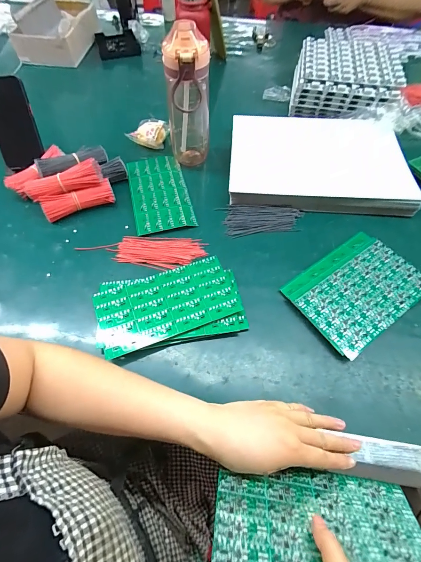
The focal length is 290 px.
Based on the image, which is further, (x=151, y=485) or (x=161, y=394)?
(x=151, y=485)

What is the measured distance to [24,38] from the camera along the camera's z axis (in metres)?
0.739

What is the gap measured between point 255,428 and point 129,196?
1.464 ft

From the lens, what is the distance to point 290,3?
0.962m

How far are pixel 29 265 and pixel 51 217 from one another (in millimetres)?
92

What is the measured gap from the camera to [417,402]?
0.365 metres

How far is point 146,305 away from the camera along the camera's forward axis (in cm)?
41.0

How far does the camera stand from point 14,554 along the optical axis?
0.157 metres

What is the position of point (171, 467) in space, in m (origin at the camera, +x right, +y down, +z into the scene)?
(-0.058, 0.272, 0.430)

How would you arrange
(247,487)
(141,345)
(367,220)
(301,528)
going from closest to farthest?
(301,528) < (247,487) < (141,345) < (367,220)

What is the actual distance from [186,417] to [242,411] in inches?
2.48

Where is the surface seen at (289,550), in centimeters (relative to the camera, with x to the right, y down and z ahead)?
(6.6, 22.8, 25.0)

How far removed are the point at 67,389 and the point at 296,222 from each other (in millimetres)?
424

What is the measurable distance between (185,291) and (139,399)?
0.165 meters

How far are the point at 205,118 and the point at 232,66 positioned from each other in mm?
402

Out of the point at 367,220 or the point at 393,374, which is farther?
the point at 367,220

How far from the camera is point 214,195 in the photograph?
53.8 cm

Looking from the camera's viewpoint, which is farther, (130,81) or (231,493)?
(130,81)

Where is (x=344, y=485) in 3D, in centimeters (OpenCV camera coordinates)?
(14.0, 21.3, 30.9)

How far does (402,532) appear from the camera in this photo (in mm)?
272

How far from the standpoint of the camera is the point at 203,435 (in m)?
0.293

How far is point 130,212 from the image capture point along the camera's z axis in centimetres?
52.7

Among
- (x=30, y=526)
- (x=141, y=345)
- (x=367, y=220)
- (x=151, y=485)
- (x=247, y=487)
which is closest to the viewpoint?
(x=30, y=526)
